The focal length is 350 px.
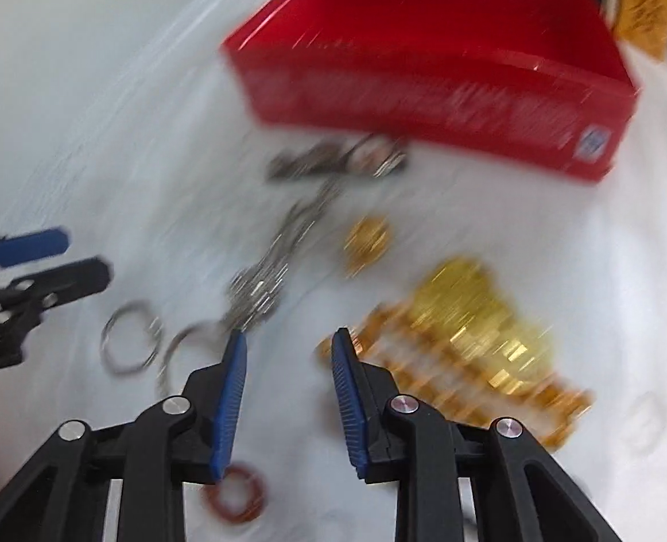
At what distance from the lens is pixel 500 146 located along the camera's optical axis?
6.80 inches

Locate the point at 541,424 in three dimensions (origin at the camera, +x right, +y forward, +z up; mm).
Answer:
(90, 121, -65)

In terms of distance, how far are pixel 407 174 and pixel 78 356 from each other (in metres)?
0.236

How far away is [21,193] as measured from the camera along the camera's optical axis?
0.309 meters

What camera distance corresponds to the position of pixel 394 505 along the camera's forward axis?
0.393 feet

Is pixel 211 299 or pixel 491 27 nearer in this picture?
pixel 211 299

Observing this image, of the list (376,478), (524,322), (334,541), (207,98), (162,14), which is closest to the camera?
(376,478)

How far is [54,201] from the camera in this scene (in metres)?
0.274

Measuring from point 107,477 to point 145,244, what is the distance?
0.180 metres

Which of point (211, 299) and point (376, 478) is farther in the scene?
point (211, 299)

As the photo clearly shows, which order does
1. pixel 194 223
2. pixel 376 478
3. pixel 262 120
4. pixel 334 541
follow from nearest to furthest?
pixel 376 478 → pixel 334 541 → pixel 194 223 → pixel 262 120

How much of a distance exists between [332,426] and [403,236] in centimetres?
9.7

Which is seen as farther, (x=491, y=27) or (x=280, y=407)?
(x=491, y=27)

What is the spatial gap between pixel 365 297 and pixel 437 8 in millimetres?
312

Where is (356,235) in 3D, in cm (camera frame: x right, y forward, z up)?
(1.2, 17.3, 1.7)

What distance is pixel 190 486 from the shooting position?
5.33 inches

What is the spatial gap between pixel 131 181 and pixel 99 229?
4.8cm

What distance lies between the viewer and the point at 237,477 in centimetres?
13.4

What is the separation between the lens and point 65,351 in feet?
0.611

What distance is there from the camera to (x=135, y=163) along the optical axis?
25.8 cm

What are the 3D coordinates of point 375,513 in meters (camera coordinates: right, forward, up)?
(0.020, 0.120, -0.100)

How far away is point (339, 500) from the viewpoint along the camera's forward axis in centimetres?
12.5

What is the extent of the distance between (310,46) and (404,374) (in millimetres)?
167
